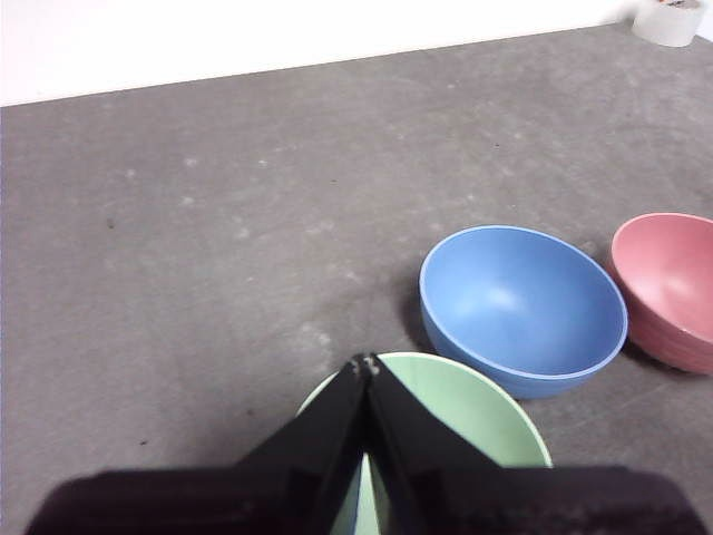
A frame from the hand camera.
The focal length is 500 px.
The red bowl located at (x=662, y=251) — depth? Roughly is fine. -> 47 centimeters or so.
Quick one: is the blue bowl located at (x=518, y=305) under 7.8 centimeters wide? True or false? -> false
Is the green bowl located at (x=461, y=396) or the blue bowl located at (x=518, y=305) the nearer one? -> The green bowl sits closer.
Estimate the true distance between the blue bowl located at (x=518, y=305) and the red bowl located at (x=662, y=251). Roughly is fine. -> Roughly 15 centimeters.
